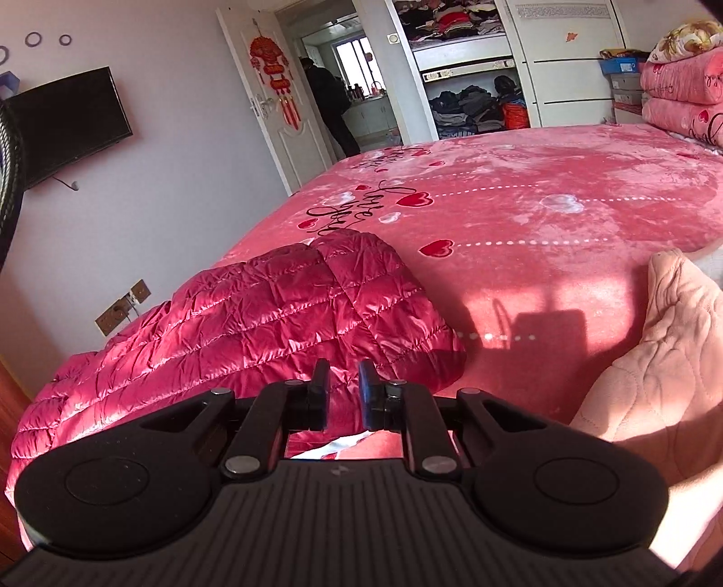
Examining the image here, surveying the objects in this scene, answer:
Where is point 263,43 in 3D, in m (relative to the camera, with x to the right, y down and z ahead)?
(-0.624, -1.868, 2.038)

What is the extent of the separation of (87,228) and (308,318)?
1.358 meters

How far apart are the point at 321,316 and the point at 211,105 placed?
1.990 meters

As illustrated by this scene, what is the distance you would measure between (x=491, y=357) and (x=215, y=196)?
1.785m

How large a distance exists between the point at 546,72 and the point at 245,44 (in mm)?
2064

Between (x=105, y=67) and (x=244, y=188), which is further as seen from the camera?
(x=244, y=188)

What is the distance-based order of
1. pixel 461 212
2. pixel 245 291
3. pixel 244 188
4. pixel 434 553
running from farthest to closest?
pixel 244 188 → pixel 461 212 → pixel 245 291 → pixel 434 553

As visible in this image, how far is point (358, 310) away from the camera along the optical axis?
24.3cm

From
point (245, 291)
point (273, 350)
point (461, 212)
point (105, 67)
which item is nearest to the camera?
point (273, 350)

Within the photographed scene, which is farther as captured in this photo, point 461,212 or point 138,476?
point 461,212

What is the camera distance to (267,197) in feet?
6.943

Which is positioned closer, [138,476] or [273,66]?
[138,476]

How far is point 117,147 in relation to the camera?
1.183m

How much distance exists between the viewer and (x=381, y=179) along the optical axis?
0.910 m

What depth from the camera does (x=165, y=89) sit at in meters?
1.396

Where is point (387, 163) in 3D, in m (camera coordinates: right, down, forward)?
(0.146, -0.419, 1.093)

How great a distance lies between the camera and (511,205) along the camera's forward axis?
1.690 ft

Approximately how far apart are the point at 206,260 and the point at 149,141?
70.7 cm

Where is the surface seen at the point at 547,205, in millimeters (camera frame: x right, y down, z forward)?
(338, -133, 475)

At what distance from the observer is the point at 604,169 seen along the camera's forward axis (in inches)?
21.24

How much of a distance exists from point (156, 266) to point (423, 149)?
126.6 cm

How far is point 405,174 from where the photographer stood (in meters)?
0.880

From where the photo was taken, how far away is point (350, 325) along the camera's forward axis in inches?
9.16
